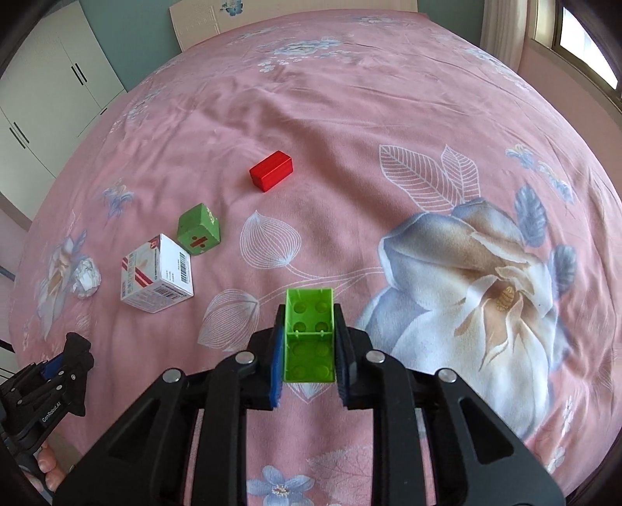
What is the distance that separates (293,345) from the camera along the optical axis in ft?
0.312

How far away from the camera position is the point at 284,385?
0.135 m

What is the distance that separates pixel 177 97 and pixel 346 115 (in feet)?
1.635

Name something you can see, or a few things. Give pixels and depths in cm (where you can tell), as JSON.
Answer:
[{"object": "red block", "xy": [271, 171], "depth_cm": 21.4}, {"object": "paper ball", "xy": [86, 278]}, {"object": "bed", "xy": [388, 97], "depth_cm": 26.9}, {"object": "green cube", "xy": [198, 231], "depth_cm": 18.5}, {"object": "green toy brick", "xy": [310, 335], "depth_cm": 9.3}, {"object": "medicine box", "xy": [157, 274], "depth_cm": 15.2}]

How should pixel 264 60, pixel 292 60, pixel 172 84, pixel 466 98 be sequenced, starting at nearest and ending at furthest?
pixel 466 98
pixel 292 60
pixel 264 60
pixel 172 84

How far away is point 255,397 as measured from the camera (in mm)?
61

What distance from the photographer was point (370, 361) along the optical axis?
2.81 inches

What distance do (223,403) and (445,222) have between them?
18.7 centimetres

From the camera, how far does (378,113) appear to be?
25.1cm

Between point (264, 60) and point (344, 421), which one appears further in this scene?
point (264, 60)

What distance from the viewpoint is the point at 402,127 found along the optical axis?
231 mm

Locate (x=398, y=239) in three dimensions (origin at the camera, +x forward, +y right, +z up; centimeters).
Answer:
(17.1, 6.8, 1.1)

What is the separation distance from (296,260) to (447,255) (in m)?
0.114

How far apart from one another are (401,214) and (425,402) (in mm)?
149

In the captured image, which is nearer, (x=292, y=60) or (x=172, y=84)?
(x=292, y=60)

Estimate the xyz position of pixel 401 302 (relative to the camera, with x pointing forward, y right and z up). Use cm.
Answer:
(14.7, 6.1, -3.1)

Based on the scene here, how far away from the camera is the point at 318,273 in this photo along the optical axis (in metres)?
0.169

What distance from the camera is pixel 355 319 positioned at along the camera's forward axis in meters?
0.147
